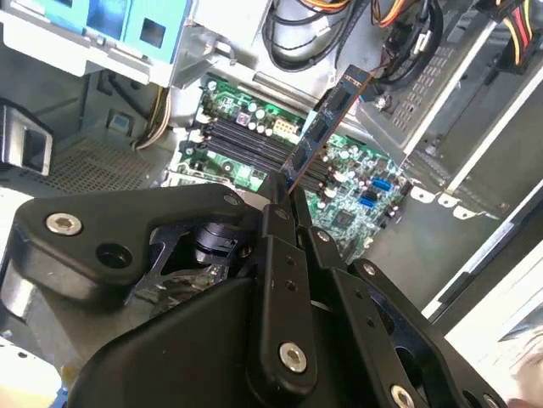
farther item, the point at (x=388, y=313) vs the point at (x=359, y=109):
point at (x=359, y=109)
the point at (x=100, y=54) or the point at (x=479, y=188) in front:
point at (x=100, y=54)
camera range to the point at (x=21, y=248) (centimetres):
6.4
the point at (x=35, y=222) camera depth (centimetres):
6.6
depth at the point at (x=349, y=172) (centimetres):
36.0
